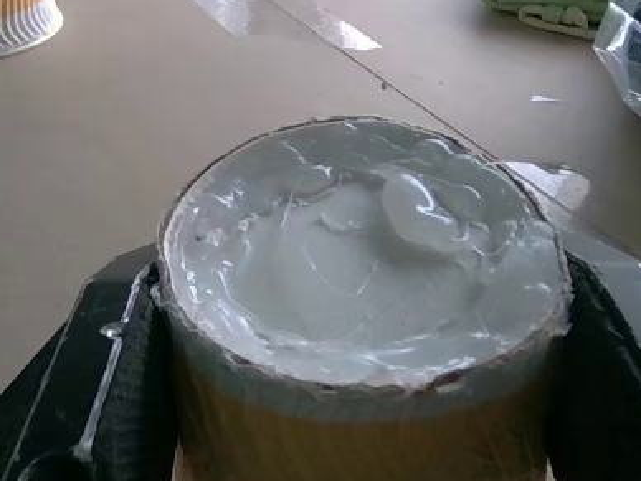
Operator: Is the surface at (420, 172) less than 140 mm out from the lens?
Robot: Yep.
Operator: Distance from the surface at (296, 452) to the surface at (346, 448)? A rough figure will do. Tell me briefly.
Robot: approx 6 mm
Operator: How far is the surface at (233, 390) from where the picture was taken? A rough figure will do. Tell me briefly.
Robot: About 72 mm from the camera.
Operator: Pick the nearer of the surface at (346, 448) and the surface at (550, 42). Answer in a sentence.
Robot: That would be the surface at (346, 448).
Operator: How far would I have to move to get from the surface at (233, 390) to the surface at (420, 172) in a straight line? A rough figure will do. Answer in a sentence.
Robot: It comes to 42 mm.
